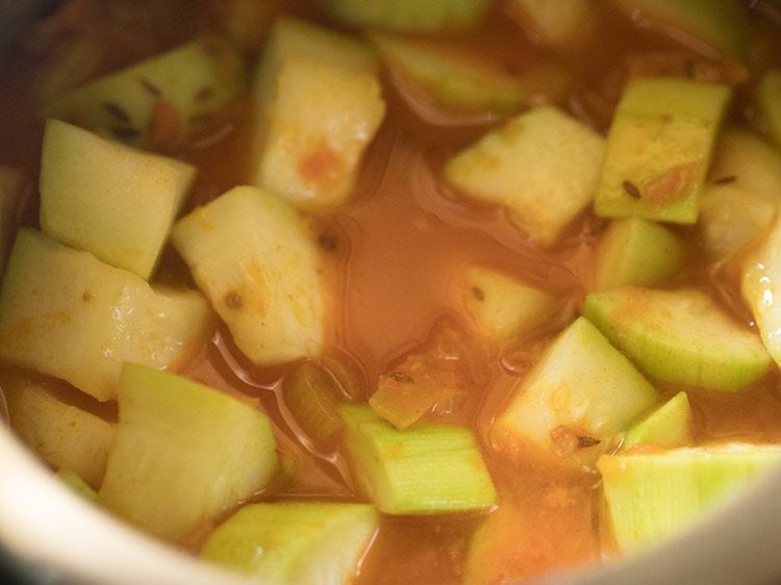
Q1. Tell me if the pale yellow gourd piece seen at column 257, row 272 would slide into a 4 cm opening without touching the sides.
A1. yes

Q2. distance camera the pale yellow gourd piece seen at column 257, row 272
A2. ~22.8 cm

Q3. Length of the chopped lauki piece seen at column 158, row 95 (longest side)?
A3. ~3.2 cm

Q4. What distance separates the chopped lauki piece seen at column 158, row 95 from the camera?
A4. ~23.9 cm

